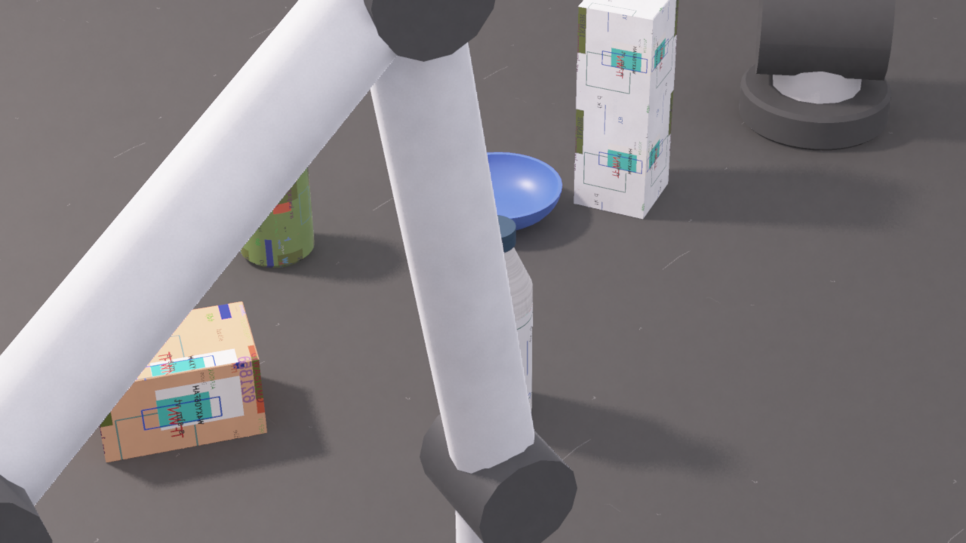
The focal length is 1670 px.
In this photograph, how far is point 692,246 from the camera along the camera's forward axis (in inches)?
54.72

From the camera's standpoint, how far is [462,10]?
684mm

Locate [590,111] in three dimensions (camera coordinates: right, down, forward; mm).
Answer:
(90, -134, 1391)

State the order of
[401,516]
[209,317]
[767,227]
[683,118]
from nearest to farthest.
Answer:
[401,516], [209,317], [767,227], [683,118]

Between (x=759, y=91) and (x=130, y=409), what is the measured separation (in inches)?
27.01

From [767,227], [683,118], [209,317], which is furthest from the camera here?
[683,118]

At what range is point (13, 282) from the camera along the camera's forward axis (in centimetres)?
135.8

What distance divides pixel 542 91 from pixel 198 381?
0.588 m

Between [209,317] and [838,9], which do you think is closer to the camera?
[209,317]

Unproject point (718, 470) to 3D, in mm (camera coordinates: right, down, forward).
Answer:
(163, 138, 1156)

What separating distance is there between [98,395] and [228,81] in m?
1.058

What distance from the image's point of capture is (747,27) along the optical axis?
5.684 feet

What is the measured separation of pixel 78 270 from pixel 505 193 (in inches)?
33.25

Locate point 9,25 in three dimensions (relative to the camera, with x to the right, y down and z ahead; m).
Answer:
(-0.499, -0.260, 1.757)

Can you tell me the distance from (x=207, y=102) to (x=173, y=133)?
0.065 meters

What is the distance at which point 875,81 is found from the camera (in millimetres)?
1556

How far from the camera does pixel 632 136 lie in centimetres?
138.6

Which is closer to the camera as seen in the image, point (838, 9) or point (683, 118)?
point (838, 9)

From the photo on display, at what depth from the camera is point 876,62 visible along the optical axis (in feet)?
4.860

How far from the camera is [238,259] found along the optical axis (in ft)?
4.536

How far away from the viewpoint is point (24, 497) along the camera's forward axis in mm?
601

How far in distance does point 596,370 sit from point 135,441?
0.342 m

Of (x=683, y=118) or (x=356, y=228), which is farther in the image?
(x=683, y=118)
